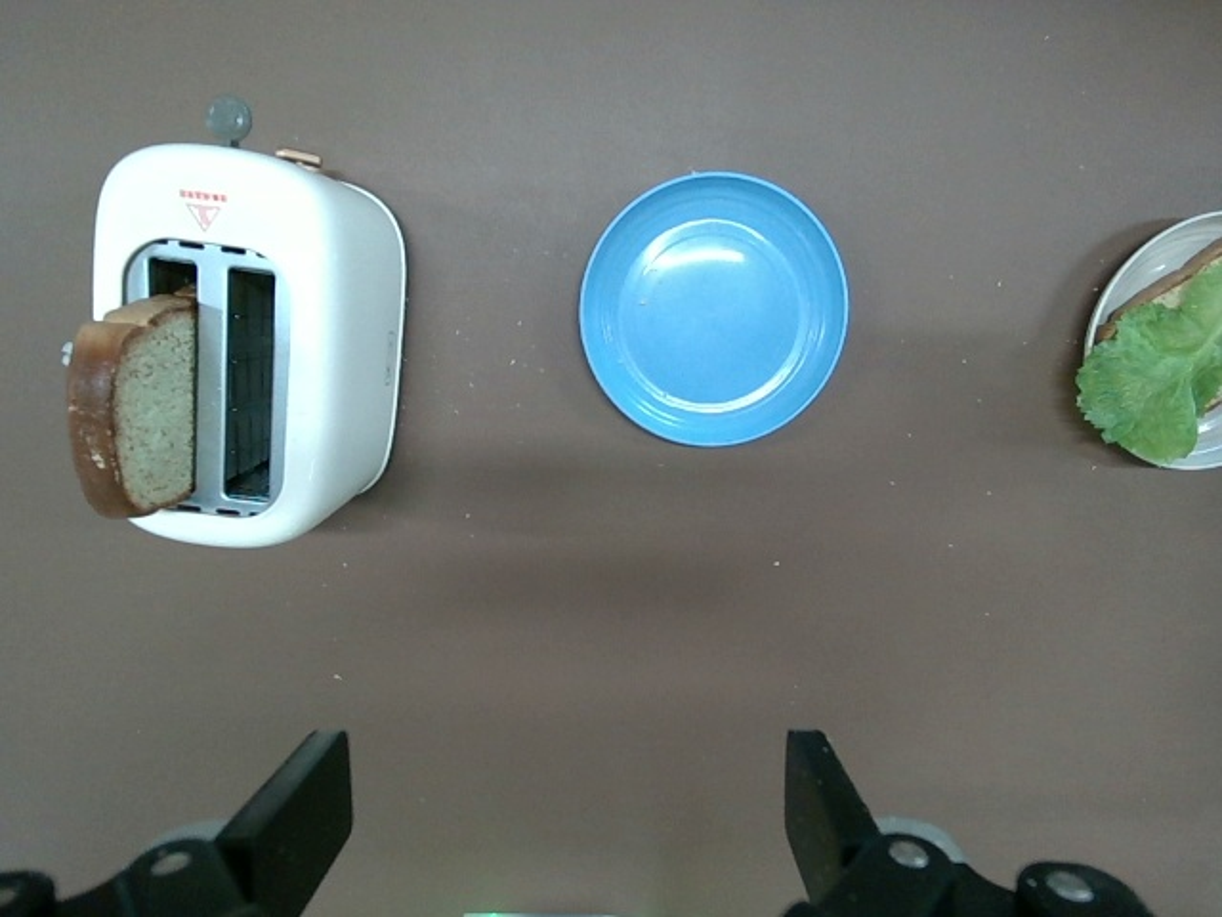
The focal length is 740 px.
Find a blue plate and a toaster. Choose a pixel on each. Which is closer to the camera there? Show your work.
Blue plate: pixel (715, 291), depth ~ 55.7 cm
Toaster: pixel (291, 256), depth ~ 39.3 cm
Depths: 39.3 < 55.7
Closer: toaster
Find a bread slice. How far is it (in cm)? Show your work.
Location: (134, 358)
Edge pixels: (128, 517), (133, 303)
Size in pixels = sqrt((133 - 128)**2 + (517 - 303)**2) = 214 px
True size ~ 10.5 cm
Depth = focal length * true size / size in pixels = 740 * 10.5 / 214 = 36.3 cm
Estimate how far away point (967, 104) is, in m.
0.54
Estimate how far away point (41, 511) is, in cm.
57.9
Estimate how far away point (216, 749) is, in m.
0.63
